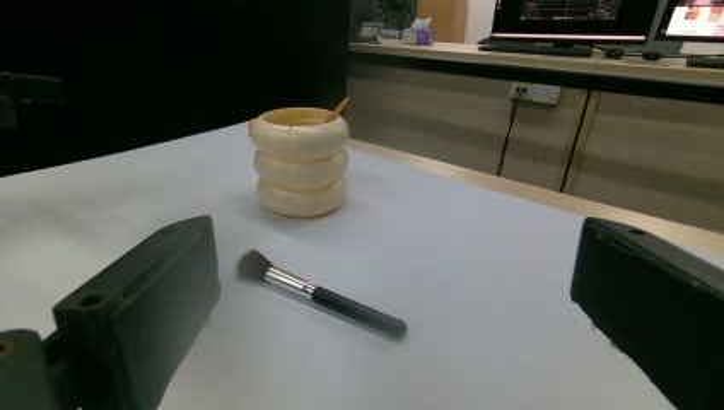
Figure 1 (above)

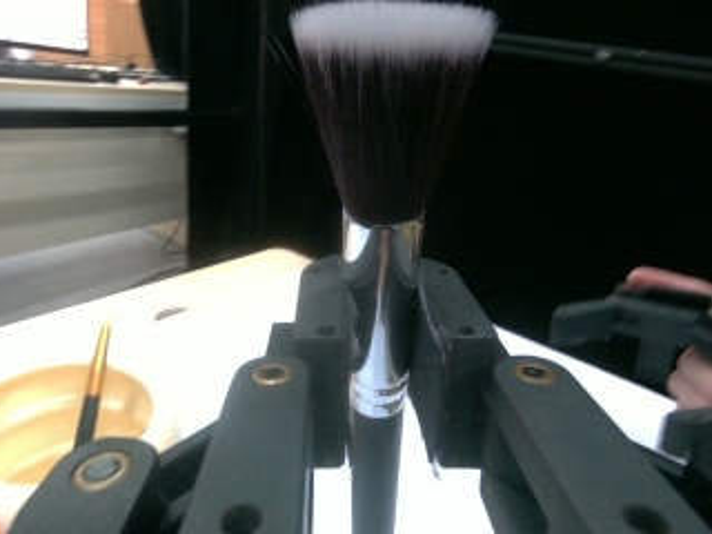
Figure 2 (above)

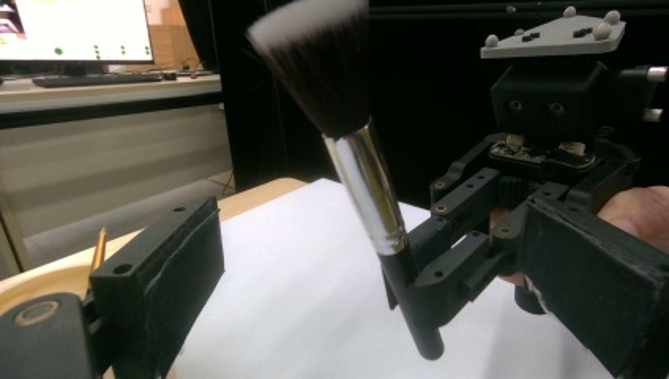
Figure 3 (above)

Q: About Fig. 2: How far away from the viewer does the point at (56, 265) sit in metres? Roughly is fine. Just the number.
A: 1.7
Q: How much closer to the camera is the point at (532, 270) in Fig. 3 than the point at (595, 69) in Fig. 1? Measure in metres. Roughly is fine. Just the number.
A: 0.9
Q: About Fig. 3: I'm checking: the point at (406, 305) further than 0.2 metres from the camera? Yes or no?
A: No
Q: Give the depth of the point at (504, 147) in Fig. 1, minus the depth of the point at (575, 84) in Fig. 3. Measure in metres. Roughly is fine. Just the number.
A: 1.4
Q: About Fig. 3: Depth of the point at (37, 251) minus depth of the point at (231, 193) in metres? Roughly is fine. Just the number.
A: -0.8
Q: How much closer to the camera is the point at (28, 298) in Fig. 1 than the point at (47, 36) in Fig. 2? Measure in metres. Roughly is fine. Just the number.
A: 1.2
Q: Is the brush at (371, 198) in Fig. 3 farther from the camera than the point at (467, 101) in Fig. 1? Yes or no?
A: No
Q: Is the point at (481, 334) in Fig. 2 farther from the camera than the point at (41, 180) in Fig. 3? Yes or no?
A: No
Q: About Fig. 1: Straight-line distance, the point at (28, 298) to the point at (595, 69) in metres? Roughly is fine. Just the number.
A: 1.2
